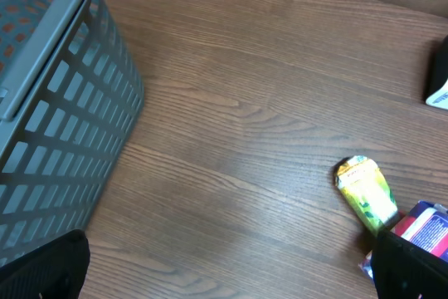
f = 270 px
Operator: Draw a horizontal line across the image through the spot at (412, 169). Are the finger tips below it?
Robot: yes
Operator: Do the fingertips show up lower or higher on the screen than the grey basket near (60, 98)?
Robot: lower
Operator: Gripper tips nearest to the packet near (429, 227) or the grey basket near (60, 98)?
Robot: the grey basket
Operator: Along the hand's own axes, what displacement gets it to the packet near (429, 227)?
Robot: 25.2 cm to the right, 15.8 cm down, 18.3 cm forward
